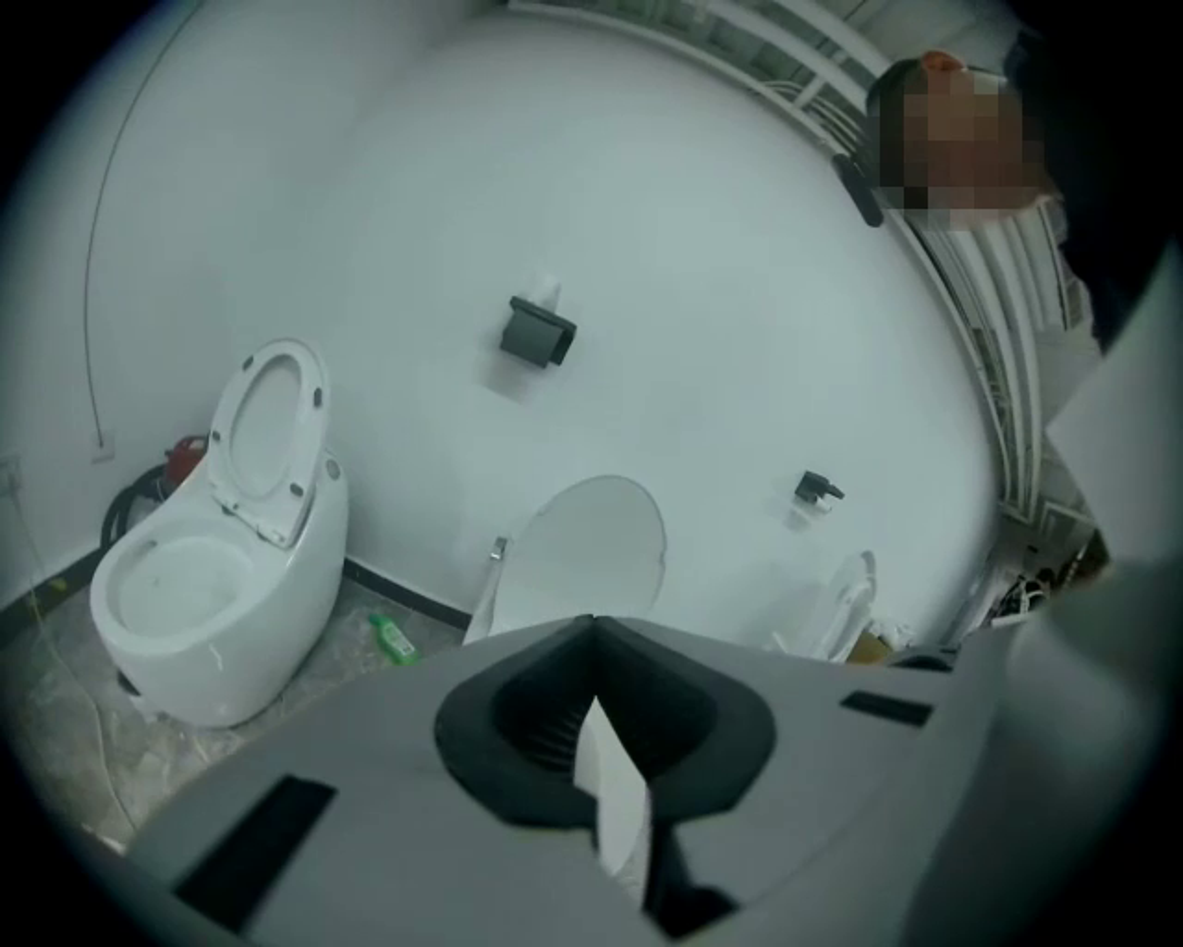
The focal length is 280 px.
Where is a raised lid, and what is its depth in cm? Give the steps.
Location: (585, 553)
Edge pixels: (506, 559), (664, 541)
Apparent span = sqrt((664 - 506)**2 + (559 - 541)**2) = 159 px
Actual span ~ 35.3 cm
Distance = focal length * actual span / apparent span = 280 * 35.3 / 159 = 62.2 cm
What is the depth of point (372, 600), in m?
0.849
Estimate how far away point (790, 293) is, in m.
0.766
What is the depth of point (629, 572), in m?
0.616
